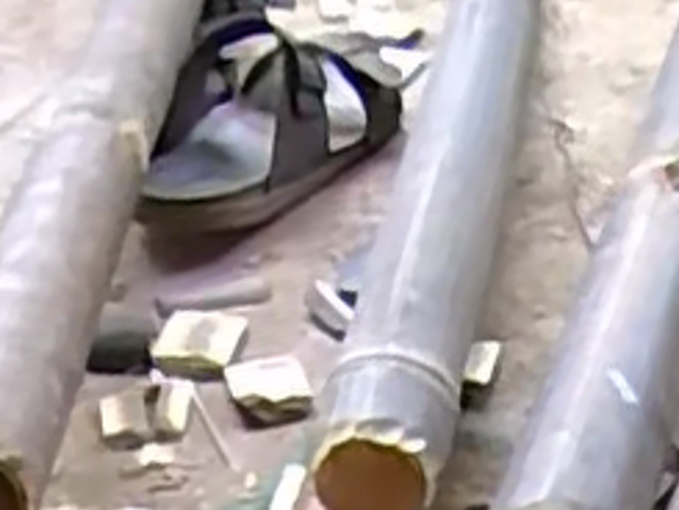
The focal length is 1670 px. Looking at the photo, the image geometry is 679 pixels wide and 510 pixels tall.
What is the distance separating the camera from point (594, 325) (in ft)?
2.58

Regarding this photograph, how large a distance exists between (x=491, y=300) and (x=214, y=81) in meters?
0.28

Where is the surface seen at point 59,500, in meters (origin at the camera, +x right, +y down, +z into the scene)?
(-0.132, 0.117, 0.825)

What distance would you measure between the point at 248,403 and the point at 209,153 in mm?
235

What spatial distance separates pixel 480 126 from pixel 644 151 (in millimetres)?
133

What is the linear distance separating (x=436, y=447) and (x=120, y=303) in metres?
0.23

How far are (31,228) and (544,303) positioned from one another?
29.2cm

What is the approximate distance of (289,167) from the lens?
1.02 meters

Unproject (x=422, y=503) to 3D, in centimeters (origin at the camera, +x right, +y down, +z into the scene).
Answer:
(3.8, 11.3, 76.4)

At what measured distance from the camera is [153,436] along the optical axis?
2.795 feet

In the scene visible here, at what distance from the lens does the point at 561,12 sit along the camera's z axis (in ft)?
4.07

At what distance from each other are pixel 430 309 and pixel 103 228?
16.4 centimetres

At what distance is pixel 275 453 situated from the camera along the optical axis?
84.0 centimetres

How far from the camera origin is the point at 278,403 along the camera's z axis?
863 mm

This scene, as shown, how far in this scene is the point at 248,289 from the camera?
3.168 feet

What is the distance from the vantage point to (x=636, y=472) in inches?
27.34

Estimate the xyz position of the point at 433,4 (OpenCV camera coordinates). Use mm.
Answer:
(71, -190, 1268)

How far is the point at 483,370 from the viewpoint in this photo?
0.88 meters
